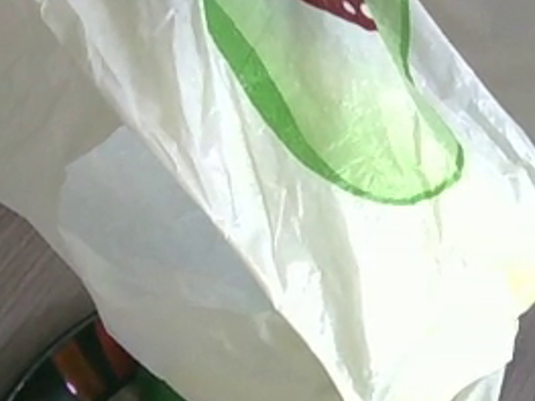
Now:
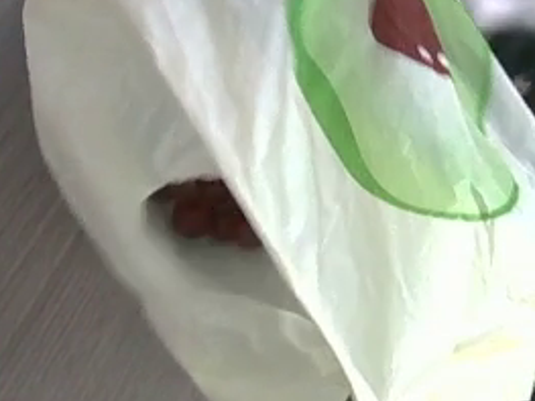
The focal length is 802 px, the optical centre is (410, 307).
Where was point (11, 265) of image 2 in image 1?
hidden
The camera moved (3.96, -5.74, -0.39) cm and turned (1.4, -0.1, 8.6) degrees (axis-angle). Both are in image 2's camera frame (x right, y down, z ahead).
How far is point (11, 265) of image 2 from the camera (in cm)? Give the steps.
Same point in image 1: hidden, so can't triangulate
Estimated depth ≈ 36.8 cm
